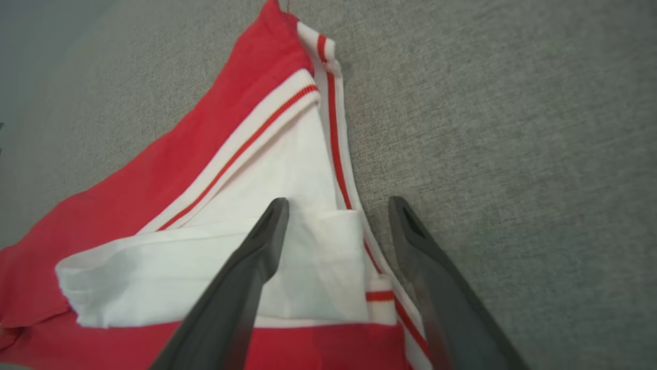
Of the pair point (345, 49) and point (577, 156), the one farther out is point (345, 49).
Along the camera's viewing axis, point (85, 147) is 0.212 m out.
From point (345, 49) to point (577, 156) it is 0.104 m.
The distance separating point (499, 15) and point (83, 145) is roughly 0.308 m.
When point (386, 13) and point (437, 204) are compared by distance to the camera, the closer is point (437, 204).
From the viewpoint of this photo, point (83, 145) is 0.214 m away.
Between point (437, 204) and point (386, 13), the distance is 0.092 m.
